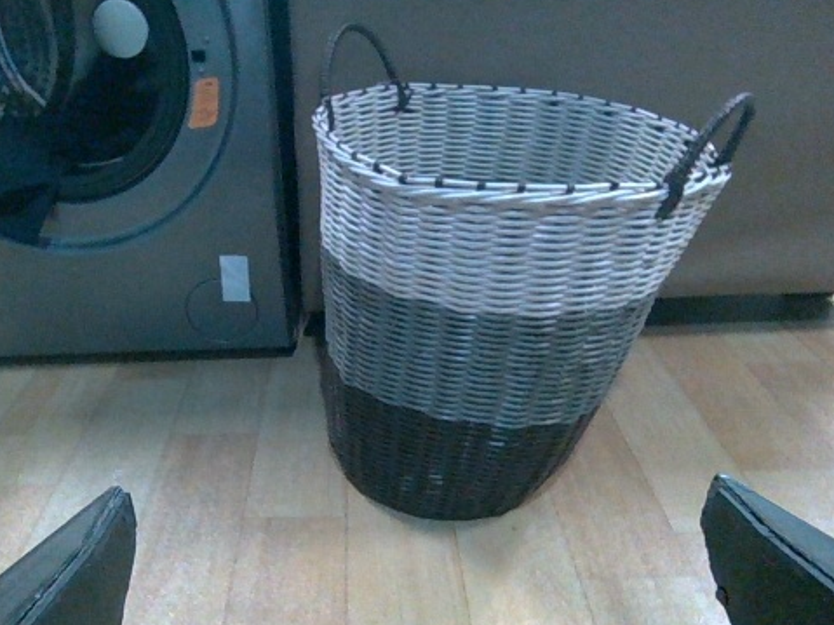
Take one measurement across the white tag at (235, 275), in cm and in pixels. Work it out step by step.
Actual span ≈ 7.1 cm
Endpoints: (235, 256), (235, 302)
Span in the image = 302 - 256 = 46 px
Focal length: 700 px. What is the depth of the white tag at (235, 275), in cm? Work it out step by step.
Distance = focal length * actual span / span in the image = 700 * 7.1 / 46 = 108.0 cm
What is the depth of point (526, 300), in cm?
65.7
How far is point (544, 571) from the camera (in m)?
0.77
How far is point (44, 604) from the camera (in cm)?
7.6
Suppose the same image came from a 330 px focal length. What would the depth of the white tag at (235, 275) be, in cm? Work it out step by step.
Distance = focal length * actual span / span in the image = 330 * 7.1 / 46 = 50.9 cm
